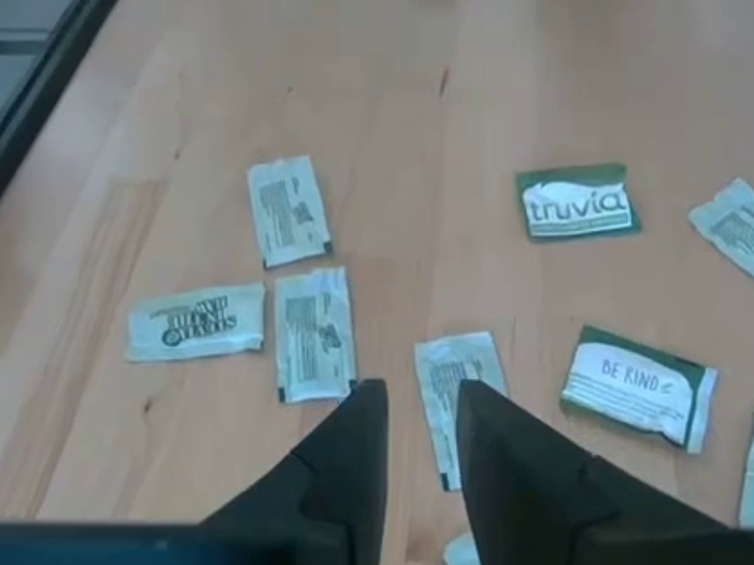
(1) To slide the green packet at x=634, y=381 away from the white packet at x=314, y=305, which way do I push it, left or right, from the camera's view?
Solution: right
(2) From the camera's view, to which side is the gripper displaced from the green packet at x=634, y=381, right or left?
Solution: left
